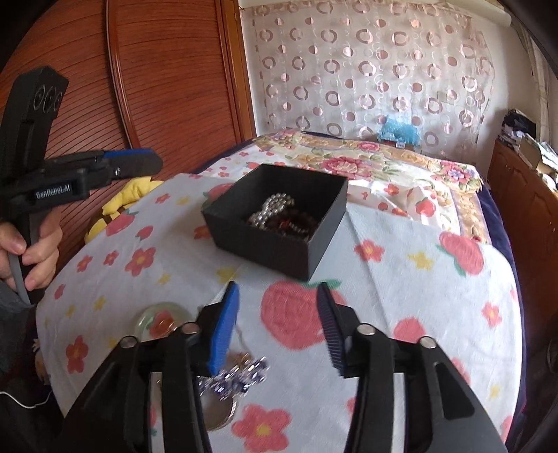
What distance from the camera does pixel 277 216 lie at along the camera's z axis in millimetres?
273

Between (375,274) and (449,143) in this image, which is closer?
(375,274)

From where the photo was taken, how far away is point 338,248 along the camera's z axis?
234 millimetres

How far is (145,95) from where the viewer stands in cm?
64.6

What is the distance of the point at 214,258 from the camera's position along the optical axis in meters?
0.244

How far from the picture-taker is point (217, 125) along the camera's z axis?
3.590 ft

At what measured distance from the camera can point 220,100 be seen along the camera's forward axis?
40.97 inches

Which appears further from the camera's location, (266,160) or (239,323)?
(266,160)

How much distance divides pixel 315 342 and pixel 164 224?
0.282 metres

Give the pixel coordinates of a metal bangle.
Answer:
(223,413)

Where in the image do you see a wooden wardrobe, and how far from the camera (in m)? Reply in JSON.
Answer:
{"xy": [157, 87], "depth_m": 0.680}

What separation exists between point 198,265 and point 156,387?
146 millimetres

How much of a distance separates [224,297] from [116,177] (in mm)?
116

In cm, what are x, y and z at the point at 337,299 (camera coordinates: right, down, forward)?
(5.5, 6.0, 18.8)

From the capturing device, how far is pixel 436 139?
133.5cm

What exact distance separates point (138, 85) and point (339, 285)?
1017 mm

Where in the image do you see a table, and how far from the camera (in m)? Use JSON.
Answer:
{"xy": [401, 296], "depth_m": 0.178}

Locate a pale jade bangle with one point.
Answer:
(159,319)

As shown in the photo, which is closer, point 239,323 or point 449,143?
point 239,323

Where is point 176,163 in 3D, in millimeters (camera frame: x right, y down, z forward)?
(-502, -355, 935)

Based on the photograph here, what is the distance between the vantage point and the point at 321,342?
0.159 meters
